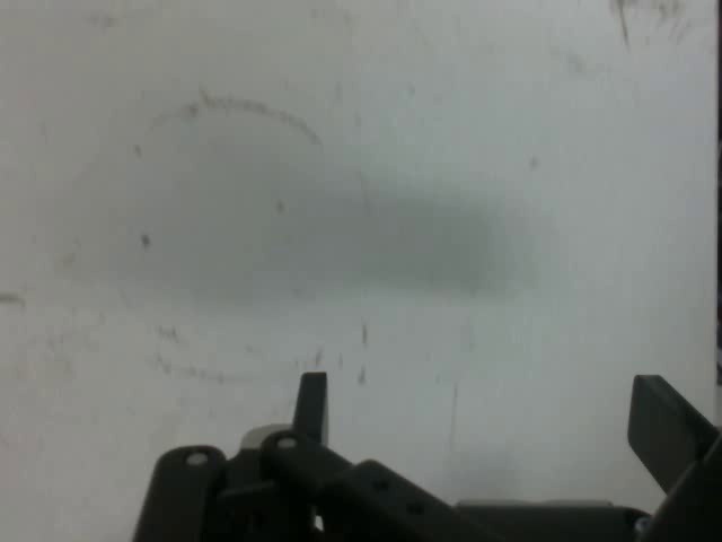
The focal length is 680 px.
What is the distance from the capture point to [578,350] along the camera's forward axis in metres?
0.296

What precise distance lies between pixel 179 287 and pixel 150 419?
58mm

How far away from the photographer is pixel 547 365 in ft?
0.970

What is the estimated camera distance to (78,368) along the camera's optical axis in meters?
0.289

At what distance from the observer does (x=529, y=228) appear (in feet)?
0.960

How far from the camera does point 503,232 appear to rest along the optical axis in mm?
292

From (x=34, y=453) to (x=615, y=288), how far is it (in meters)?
0.256

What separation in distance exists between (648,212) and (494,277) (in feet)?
0.233

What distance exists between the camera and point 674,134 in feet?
0.962

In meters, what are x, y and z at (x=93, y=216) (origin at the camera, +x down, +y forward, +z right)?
(-0.022, 0.286, -0.112)

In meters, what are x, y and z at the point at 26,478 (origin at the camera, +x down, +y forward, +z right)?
(0.088, 0.291, -0.141)

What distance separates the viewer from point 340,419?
29.3 cm

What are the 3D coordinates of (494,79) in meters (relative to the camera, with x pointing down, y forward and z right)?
(-0.080, 0.288, 0.056)

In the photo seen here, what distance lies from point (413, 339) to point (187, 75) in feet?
0.477

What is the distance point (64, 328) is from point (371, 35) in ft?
0.581

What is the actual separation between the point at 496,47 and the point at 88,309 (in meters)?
0.203

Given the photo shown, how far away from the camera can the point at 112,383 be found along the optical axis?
29.0cm

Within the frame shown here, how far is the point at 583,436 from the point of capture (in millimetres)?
298
